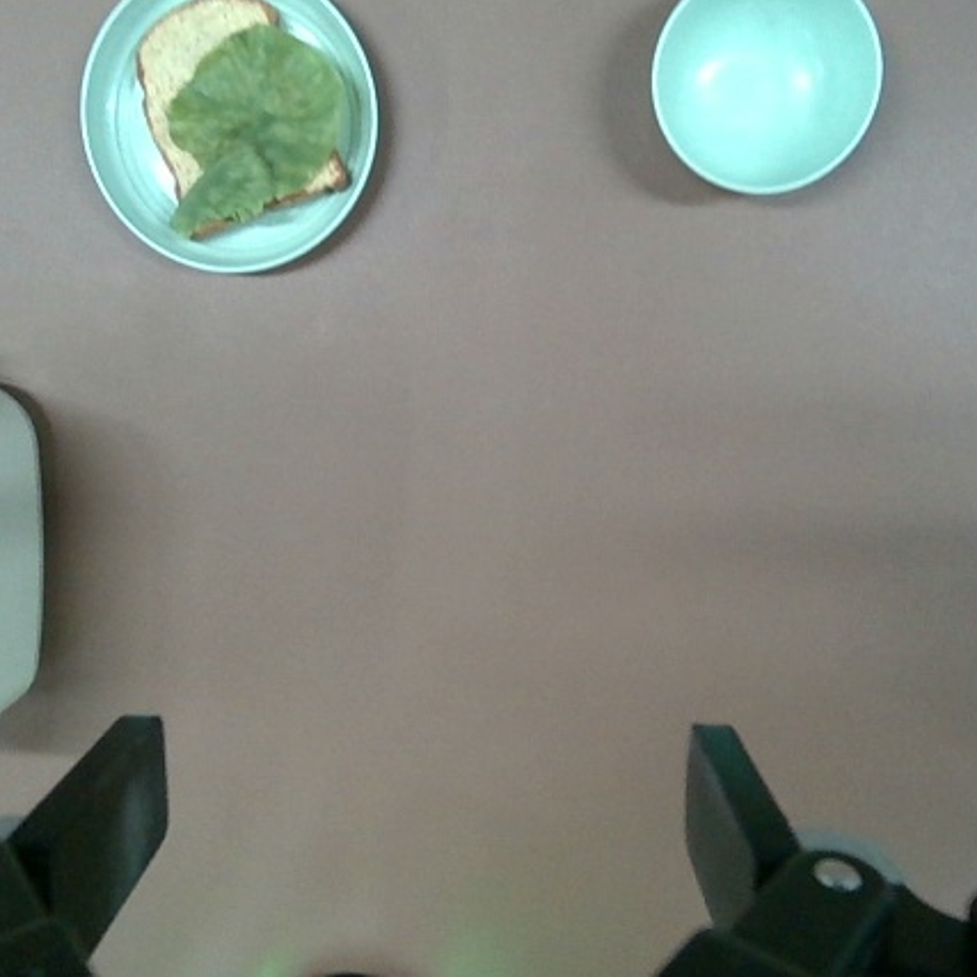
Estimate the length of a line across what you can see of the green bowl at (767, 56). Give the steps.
True size ≈ 13.5 cm
Edge pixels: (653, 74), (882, 74)
Size in the image = 882 - 653 = 229 px
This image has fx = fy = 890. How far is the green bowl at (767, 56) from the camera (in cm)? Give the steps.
Distance = focal length * true size / size in the image = 890 * 13.5 / 229 = 52.5 cm
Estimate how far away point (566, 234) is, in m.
0.600
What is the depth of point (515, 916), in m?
0.691
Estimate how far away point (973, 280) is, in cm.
58.8
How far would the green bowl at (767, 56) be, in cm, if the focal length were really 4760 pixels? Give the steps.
Distance = focal length * true size / size in the image = 4760 * 13.5 / 229 = 280.6 cm
